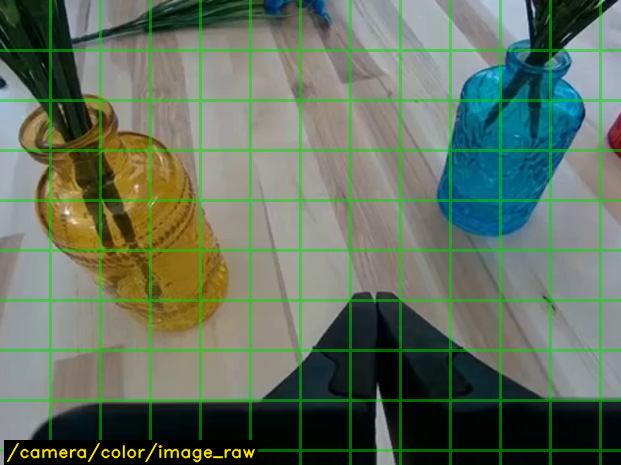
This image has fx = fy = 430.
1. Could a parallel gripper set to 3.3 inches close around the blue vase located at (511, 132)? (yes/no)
Yes
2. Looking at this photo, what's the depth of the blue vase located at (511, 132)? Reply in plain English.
In this image, the depth of the blue vase located at (511, 132) is roughly 8.5 inches.
